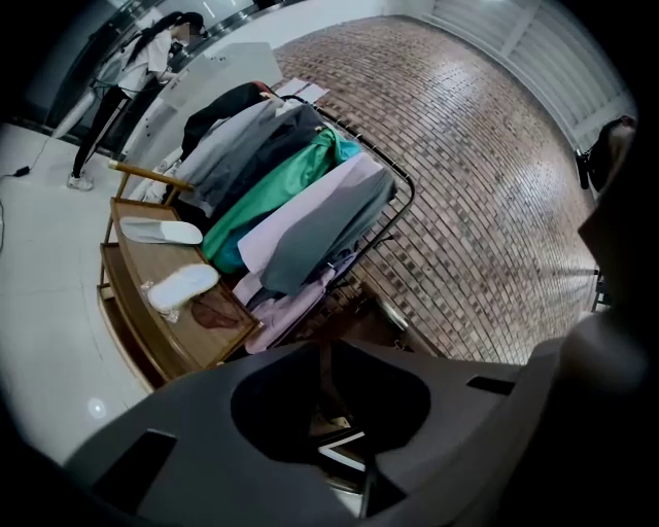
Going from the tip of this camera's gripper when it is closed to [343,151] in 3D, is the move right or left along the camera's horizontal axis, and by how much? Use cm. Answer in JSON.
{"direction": "right", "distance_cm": 5.5}

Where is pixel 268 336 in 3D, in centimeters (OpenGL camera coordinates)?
(-20.8, -27.5, -50.7)

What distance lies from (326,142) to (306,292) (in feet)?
1.73

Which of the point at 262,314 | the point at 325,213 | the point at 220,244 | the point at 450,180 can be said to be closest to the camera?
the point at 325,213

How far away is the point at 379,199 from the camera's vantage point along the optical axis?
525 millimetres

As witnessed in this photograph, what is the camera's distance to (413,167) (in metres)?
0.80

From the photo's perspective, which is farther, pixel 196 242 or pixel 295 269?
pixel 196 242

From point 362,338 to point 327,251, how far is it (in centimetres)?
27.3

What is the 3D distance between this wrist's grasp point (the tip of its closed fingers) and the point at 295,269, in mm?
331

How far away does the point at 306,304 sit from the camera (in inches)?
20.78

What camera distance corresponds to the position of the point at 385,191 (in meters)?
0.53

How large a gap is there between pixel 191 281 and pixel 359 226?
603 mm

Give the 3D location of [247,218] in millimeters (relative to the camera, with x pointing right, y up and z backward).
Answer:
(-239, 125, -436)

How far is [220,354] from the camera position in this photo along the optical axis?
0.32 m

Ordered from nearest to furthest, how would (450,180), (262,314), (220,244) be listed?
(220,244) → (262,314) → (450,180)

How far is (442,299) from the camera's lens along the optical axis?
31.01 inches

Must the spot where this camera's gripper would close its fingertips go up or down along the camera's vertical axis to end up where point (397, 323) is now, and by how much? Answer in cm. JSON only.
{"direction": "down", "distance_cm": 10.6}

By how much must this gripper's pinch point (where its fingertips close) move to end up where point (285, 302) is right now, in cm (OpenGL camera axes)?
(-16.0, -10.6, -45.3)

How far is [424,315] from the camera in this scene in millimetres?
802

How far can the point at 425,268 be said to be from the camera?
80.3 cm

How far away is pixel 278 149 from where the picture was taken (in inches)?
20.19

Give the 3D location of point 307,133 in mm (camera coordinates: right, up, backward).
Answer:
(-73, 496, -508)

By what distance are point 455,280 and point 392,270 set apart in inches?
16.41

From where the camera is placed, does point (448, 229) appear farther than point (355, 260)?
Yes

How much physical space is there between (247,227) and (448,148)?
1308 mm

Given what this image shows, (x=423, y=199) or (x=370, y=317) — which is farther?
(x=423, y=199)

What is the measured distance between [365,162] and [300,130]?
307 millimetres
